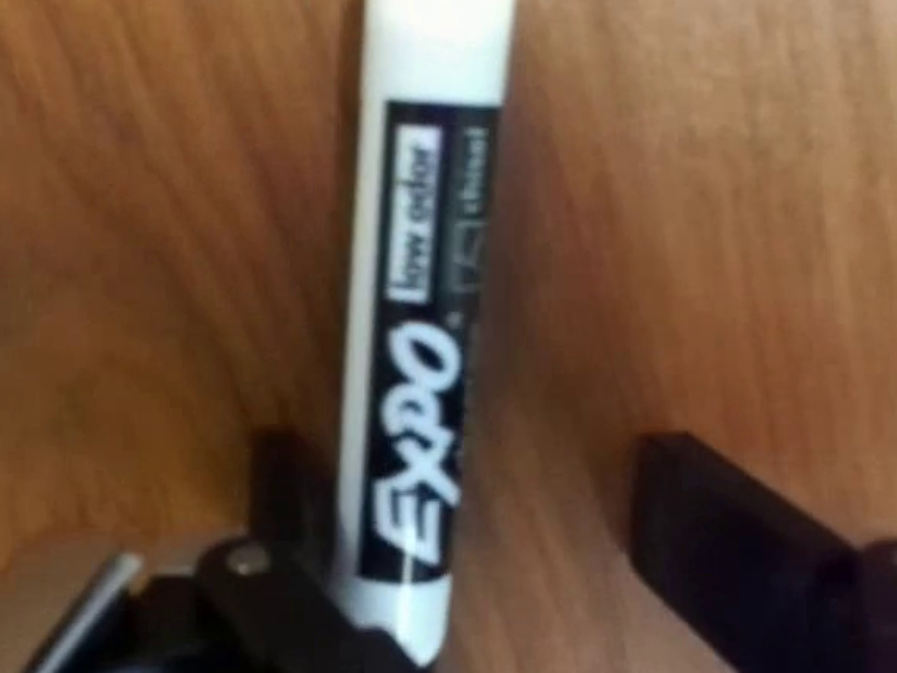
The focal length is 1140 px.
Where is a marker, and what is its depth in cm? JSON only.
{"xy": [422, 315], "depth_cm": 15.0}
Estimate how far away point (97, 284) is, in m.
0.171
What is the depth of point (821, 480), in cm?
16.9
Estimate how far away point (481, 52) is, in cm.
14.4
